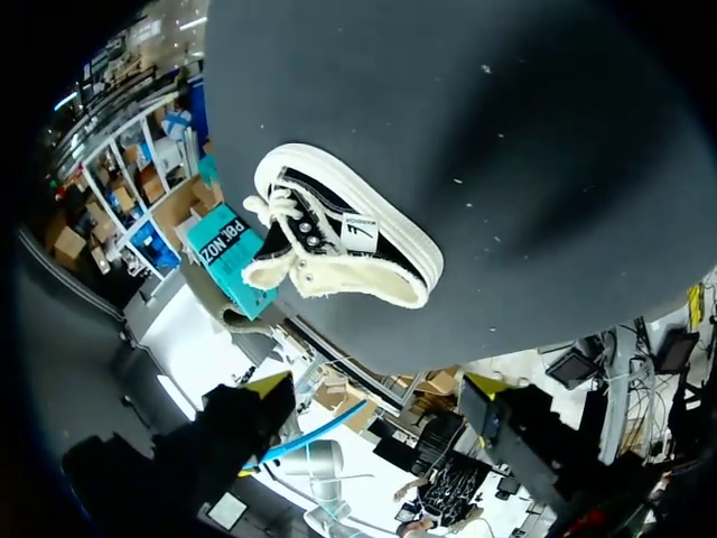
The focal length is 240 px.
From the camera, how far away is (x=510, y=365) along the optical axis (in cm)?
152.6

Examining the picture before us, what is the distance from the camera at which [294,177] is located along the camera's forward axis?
8.62 inches

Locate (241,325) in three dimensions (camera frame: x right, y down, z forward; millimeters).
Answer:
(-1305, 391, 2038)

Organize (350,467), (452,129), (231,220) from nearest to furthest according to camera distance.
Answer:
1. (452,129)
2. (231,220)
3. (350,467)

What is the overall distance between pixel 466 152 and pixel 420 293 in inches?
5.45

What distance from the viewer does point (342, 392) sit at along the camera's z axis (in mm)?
1661

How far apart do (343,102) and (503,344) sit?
0.337m

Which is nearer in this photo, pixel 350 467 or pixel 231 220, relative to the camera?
pixel 231 220

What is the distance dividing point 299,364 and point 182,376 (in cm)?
214.9

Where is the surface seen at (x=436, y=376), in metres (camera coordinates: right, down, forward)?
(0.533, 0.765, 1.850)

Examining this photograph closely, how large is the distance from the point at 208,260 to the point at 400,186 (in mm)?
499

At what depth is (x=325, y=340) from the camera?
1479 millimetres

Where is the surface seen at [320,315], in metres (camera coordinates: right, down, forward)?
(-0.157, 0.088, 0.687)

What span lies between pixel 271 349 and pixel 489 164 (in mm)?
3169

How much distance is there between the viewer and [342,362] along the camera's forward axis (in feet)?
4.700

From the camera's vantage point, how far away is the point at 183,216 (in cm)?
167.7

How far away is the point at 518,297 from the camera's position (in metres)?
0.210

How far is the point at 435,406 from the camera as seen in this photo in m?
2.419

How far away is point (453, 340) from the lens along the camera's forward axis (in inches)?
13.55

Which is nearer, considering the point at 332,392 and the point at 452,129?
the point at 452,129

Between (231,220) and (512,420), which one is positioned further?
(231,220)

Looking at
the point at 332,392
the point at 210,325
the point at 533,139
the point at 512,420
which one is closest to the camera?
the point at 512,420

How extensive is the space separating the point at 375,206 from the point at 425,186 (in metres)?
0.055
